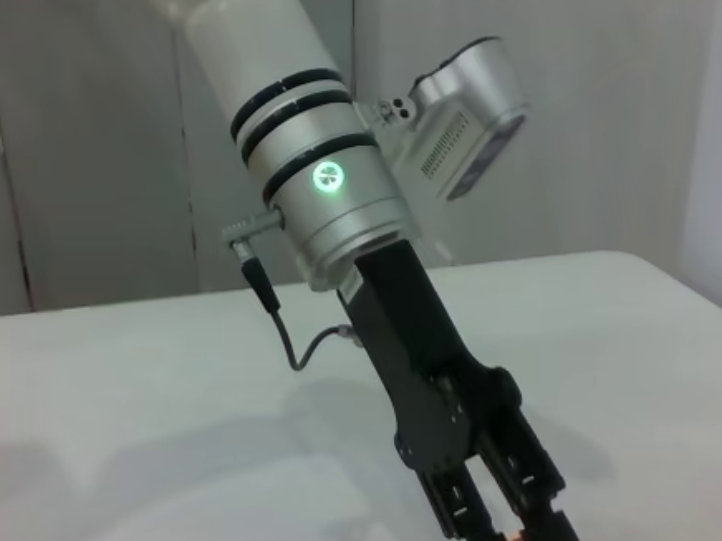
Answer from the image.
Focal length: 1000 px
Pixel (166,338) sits 73.2 cm from the camera.
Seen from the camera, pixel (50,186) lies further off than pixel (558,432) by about 110.8 cm.
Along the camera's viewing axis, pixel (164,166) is 174.9 cm out.
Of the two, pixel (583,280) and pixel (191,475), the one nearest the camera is pixel (191,475).
